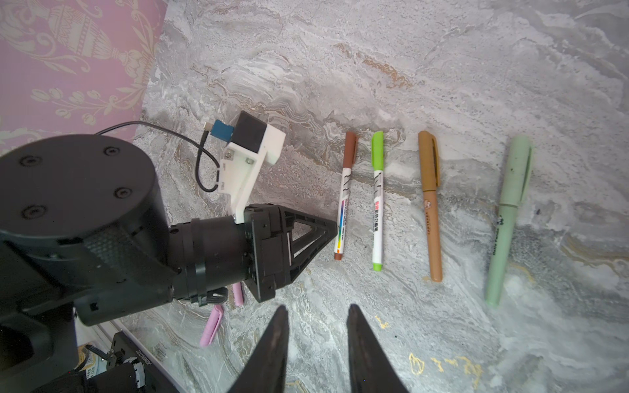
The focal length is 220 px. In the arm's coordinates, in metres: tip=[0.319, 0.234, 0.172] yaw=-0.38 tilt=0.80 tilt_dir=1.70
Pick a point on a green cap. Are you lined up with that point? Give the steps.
Green cap: at (378, 137)
Where the gripper would land if it went straight down: (382, 274)
Gap right in the image ≈ 0.007 m
Gap up in the image ≈ 0.139 m
Image right, in the arm's axes = (cos(yaw), sin(yaw)) = (cos(-0.38), sin(-0.38)) = (0.929, -0.371)
Image up, in the arm's axes = (-sin(yaw), cos(yaw)) = (0.371, 0.929)
Move = gap right × image right + gap up × image up = 0.007 × (0.929, -0.371) + 0.139 × (0.371, 0.929) = (0.058, 0.127) m
New position = tip + move = (0.319, 0.234) + (0.058, 0.127) = (0.377, 0.361) m
Length of the move = √(0.058² + 0.127²) = 0.140 m
Lined up (within 0.02 m)? 0.140 ≥ 0.02, so no
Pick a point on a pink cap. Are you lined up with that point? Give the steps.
Pink cap: at (213, 325)
Where the gripper would land if it went straight down: (382, 274)
Gap right in the image ≈ -0.245 m
Gap up in the image ≈ -0.080 m
Image right, in the arm's axes = (cos(yaw), sin(yaw)) = (cos(-0.38), sin(-0.38)) = (0.929, -0.371)
Image up, in the arm's axes = (-sin(yaw), cos(yaw)) = (0.371, 0.929)
Move = gap right × image right + gap up × image up = -0.245 × (0.929, -0.371) + (-0.080) × (0.371, 0.929) = (-0.257, 0.017) m
New position = tip + move = (0.319, 0.234) + (-0.257, 0.017) = (0.062, 0.251) m
Length of the move = √((-0.257)² + 0.017²) = 0.258 m
Lined up (within 0.02 m)? 0.258 ≥ 0.02, so no
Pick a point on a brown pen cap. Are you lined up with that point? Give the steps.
Brown pen cap: at (429, 152)
Where the gripper would land if it went straight down: (382, 274)
Gap right in the image ≈ 0.055 m
Gap up in the image ≈ 0.113 m
Image right, in the arm's axes = (cos(yaw), sin(yaw)) = (cos(-0.38), sin(-0.38)) = (0.929, -0.371)
Image up, in the arm's axes = (-sin(yaw), cos(yaw)) = (0.371, 0.929)
Move = gap right × image right + gap up × image up = 0.055 × (0.929, -0.371) + 0.113 × (0.371, 0.929) = (0.093, 0.085) m
New position = tip + move = (0.319, 0.234) + (0.093, 0.085) = (0.412, 0.319) m
Length of the move = √(0.093² + 0.085²) = 0.126 m
Lined up (within 0.02 m)? 0.126 ≥ 0.02, so no
